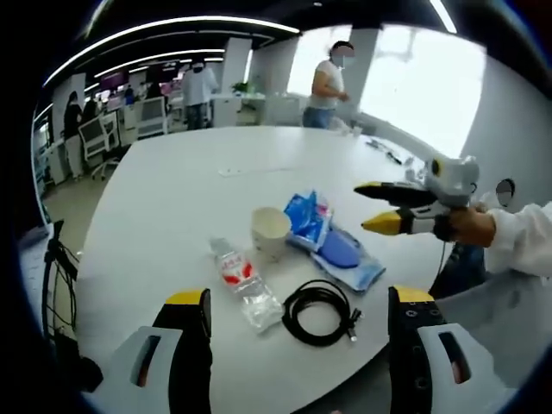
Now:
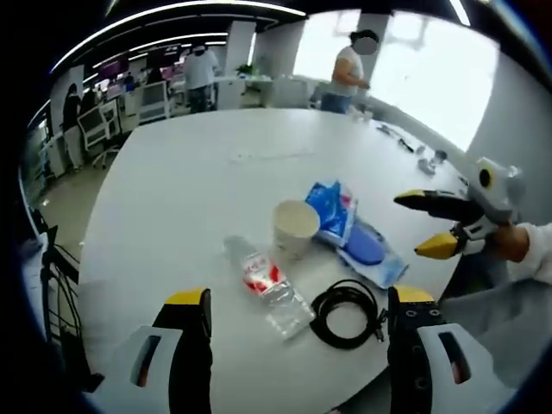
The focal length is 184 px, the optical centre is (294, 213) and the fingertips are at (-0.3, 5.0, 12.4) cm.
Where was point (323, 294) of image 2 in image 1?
[294, 294]
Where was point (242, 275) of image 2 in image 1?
[221, 271]
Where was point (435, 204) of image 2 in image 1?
[392, 194]
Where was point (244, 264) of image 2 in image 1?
[222, 261]
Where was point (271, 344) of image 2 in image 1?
[245, 336]
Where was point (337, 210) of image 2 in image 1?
[312, 218]
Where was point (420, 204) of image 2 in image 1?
[378, 194]
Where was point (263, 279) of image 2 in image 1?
[236, 275]
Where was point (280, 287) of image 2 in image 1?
[253, 283]
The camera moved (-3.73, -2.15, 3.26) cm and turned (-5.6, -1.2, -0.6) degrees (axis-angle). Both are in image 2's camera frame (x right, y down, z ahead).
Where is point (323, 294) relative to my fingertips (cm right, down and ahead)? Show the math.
Same point in image 1: (294, 294)
Lens distortion: small
With the camera's turn undone = (294, 294) rotated by (5.6, 1.2, 0.6) degrees = (297, 273)
Disparity in x = 297 - 323 = -26 px
Pixels from centre = 297 - 294 = 3 px
Depth = (focal length · move right - pixels from centre · move ahead) / disparity = (184 · (-3.73) - 3 · 3.26) / (-26) = (-686.32 - 9.78) / (-26) = -696.1 / (-26) = 26.8 cm
Right of the camera ≈ 4.6 cm
Down from the camera ≈ 12.9 cm
From the fingertips = (right, down, depth) - fingertips = (4.6, 12.9, 26.8) - (-0.3, 5.0, 12.4) = (4.9, 7.9, 14.4) cm
Is that point where the fingertips would close? no
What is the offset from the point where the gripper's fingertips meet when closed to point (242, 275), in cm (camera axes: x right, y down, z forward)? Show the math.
Same point in image 1: (221, 271)
Lens distortion: small
With the camera's turn undone = (221, 271) rotated by (5.6, 1.2, 0.6) degrees = (227, 251)
Disparity in y = 251 - 275 = -24 px
Pixels from centre = 251 - 213 = 38 px
Depth = (focal length · move down - pixels from centre · move ahead) / disparity = (184 · (-2.15) - 38 · 3.26) / (-24) = (-395.6 - 123.88) / (-24) = -519.48 / (-24) = 21.6 cm
Right of the camera ≈ -6.5 cm
Down from the camera ≈ 7.9 cm
From the fingertips = (right, down, depth) - fingertips = (-6.5, 7.9, 21.6) - (-0.3, 5.0, 12.4) = (-6.2, 2.9, 9.2) cm
Is that point where the fingertips would close? no
